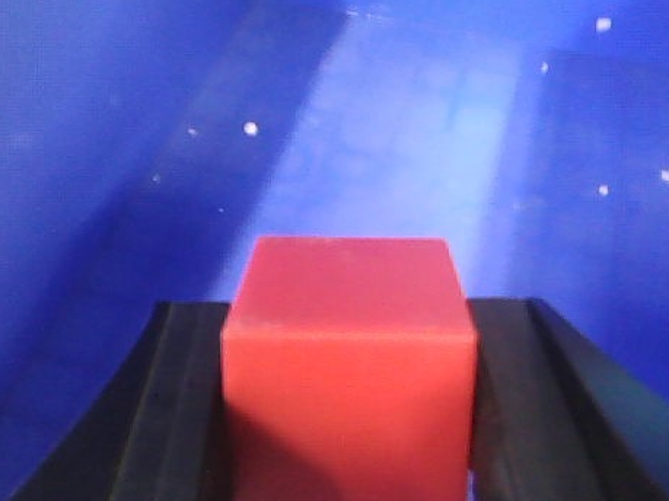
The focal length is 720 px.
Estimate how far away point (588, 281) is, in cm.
34.6
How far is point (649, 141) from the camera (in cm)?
40.1
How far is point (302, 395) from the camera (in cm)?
9.2
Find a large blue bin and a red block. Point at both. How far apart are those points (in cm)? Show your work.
Large blue bin: at (169, 47), depth ~ 39.1 cm
Red block: at (349, 347), depth ~ 9.0 cm
Difference in the image plane ~ 12.5 cm
Depth difference = 39.1 - 9.0 = 30.1 cm
Total distance = sqrt(difference in the image plane**2 + depth difference**2) = sqrt(12.5**2 + 30.1**2) = 32.6 cm
